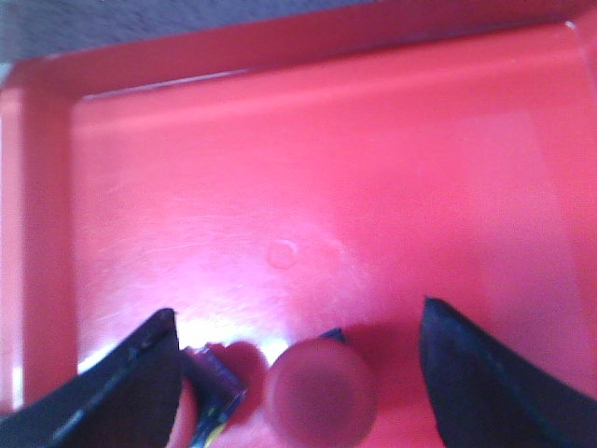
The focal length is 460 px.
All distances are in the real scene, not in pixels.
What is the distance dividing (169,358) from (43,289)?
161mm

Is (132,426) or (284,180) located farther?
(284,180)

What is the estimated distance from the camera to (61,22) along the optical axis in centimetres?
23.2

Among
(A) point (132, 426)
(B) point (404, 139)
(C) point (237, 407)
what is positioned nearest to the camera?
(A) point (132, 426)

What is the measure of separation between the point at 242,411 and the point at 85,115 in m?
0.182

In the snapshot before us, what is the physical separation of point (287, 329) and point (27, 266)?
131 mm

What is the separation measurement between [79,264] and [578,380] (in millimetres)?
250

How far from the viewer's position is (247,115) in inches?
9.89

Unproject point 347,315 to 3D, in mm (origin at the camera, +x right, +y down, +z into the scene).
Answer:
(26, 50, 226)

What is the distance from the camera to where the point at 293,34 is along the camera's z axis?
232 mm

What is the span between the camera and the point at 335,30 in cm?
23.2

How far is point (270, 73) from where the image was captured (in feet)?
0.829

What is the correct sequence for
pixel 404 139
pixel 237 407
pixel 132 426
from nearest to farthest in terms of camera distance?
1. pixel 132 426
2. pixel 237 407
3. pixel 404 139

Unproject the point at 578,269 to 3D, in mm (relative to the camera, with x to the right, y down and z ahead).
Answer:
(133, 26, 217)

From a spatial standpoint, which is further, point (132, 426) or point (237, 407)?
point (237, 407)

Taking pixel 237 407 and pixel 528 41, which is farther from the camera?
pixel 528 41

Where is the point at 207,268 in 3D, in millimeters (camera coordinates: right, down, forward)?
(-46, 28, 238)

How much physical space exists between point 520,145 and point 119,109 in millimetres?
215

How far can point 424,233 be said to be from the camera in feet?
0.751

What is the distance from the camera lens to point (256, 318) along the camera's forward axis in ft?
0.754

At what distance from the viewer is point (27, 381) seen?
214mm

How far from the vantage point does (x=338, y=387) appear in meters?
0.148

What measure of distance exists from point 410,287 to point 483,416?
0.145 m
